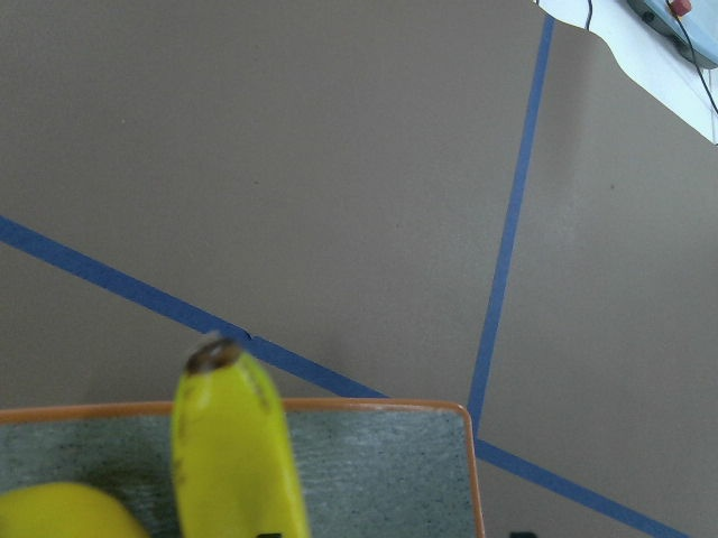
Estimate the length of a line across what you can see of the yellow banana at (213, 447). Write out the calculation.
Physical size ≈ 3.7 cm
Edge pixels: (171, 456), (287, 433)
Size in pixels = √((287 − 171)² + (456 − 433)²) = 118 px
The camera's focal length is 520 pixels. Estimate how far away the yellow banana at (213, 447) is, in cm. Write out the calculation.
Distance from the camera = focal length × physical size / size in pixels = 520 × 3.7 / 118 = 16.3 cm
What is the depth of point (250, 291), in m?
0.258
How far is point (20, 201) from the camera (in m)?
0.225
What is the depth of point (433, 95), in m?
0.367
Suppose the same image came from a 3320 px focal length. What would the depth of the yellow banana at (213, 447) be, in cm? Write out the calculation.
Distance from the camera = focal length × physical size / size in pixels = 3320 × 3.7 / 118 = 104.1 cm
